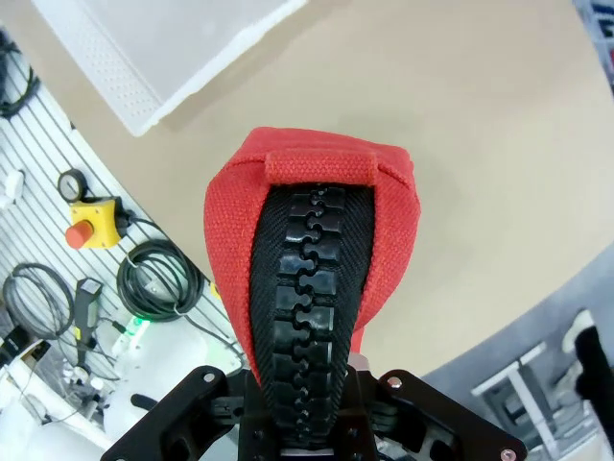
[request] Which sits in front relative to the camera, the pouch at <312, 250> or the yellow emergency-stop box at <94, 221>?
[reply] the pouch
[request] distance from camera to the spot at pixel <233, 427>?
[reply] 104 millimetres
[request] The pouch at <312, 250> from the yellow emergency-stop box at <94, 221>, distance?
[reply] 531 millimetres
[request] How far into the scene is the spot at pixel <557, 327>, counting from the camera?
[reply] 1610 millimetres
[request] Compute the depth of the spot at pixel <367, 121> in camera coordinates.
[reply] 345 millimetres
[request] Report the depth value at the spot at pixel <150, 269>.
[reply] 542 millimetres
[request] i need the depth for the spot at pixel <343, 40>
[reply] 311 millimetres
